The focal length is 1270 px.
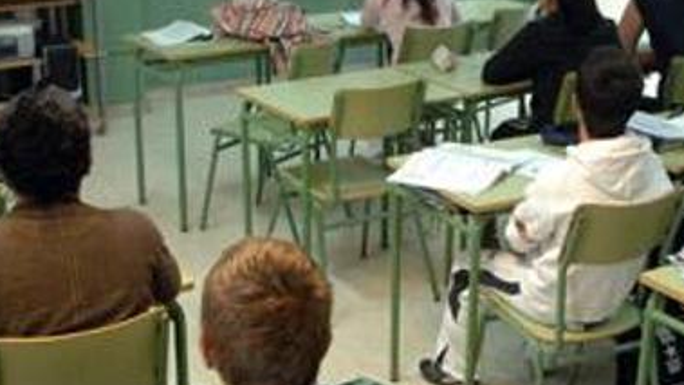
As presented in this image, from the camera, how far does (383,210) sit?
5.48 m

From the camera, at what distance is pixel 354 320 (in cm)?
468

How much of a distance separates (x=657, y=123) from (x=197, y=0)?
403 cm

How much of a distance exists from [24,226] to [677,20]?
327 centimetres

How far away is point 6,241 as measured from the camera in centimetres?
254

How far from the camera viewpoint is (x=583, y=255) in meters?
3.35

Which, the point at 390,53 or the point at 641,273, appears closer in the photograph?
the point at 641,273

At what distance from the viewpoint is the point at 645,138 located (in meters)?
3.73

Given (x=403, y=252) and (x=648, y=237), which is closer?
(x=648, y=237)

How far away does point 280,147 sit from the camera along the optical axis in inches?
208

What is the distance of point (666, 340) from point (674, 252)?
311 mm

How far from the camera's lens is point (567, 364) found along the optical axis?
4227 millimetres

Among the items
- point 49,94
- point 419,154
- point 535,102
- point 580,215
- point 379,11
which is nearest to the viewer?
point 49,94

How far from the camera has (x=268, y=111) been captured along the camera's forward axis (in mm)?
4753

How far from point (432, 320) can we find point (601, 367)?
0.70 m

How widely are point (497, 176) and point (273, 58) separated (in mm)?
2152

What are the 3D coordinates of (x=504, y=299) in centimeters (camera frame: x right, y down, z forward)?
(47, 31, 365)

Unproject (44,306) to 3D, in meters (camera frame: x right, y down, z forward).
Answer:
(-0.60, 0.23, 2.54)

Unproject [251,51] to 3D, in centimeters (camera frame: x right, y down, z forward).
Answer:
(-40, -62, 563)

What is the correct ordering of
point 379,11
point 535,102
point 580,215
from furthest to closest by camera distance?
point 379,11
point 535,102
point 580,215

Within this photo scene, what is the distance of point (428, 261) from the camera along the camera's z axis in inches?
198

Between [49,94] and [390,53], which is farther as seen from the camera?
[390,53]

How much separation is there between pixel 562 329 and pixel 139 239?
1.31 metres
